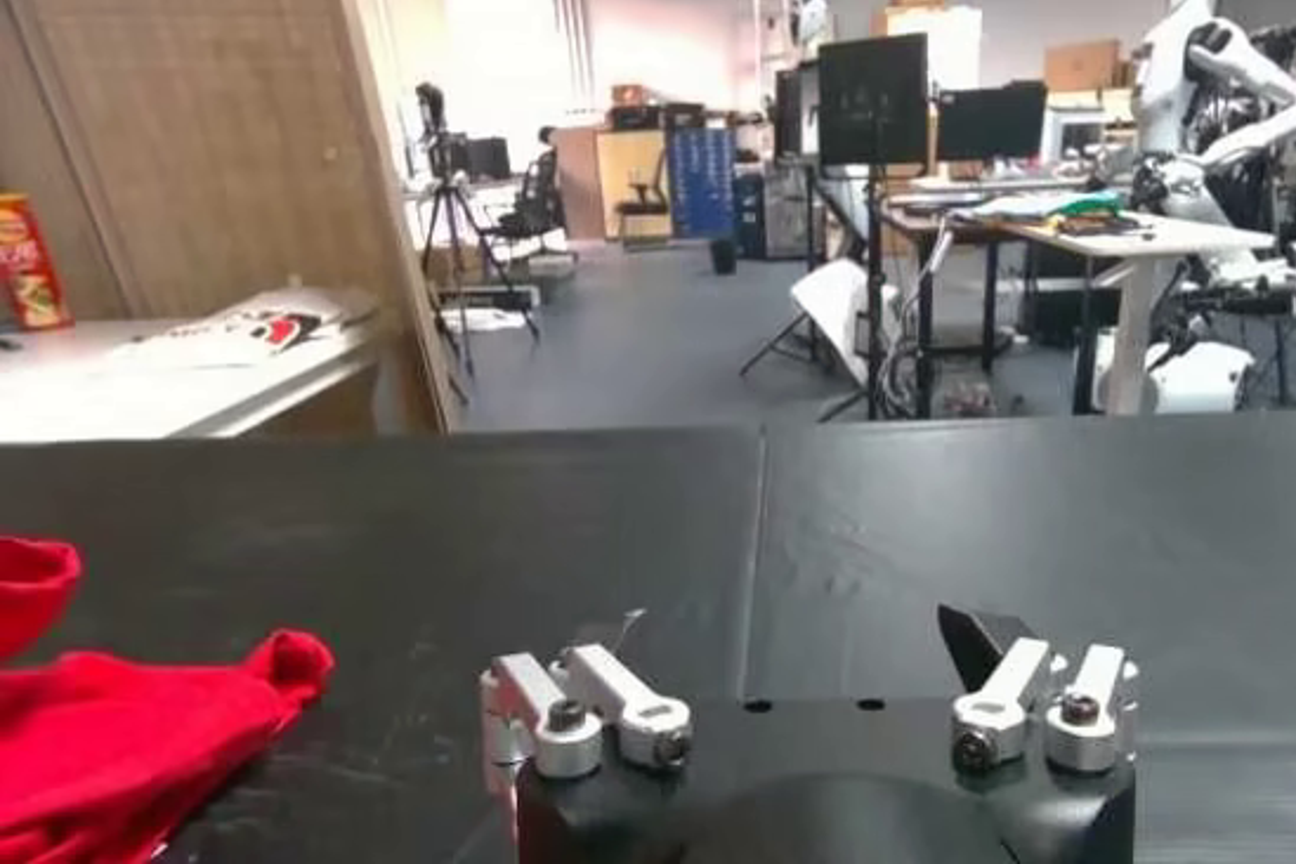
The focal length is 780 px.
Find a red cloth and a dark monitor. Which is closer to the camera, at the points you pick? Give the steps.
Red cloth: at (128, 735), depth ≈ 30.6 cm
Dark monitor: at (987, 116), depth ≈ 368.2 cm
Comparison: 30.6 < 368.2
Closer to the camera: red cloth
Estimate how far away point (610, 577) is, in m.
0.458
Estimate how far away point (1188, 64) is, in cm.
235.1
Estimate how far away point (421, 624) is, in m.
0.422
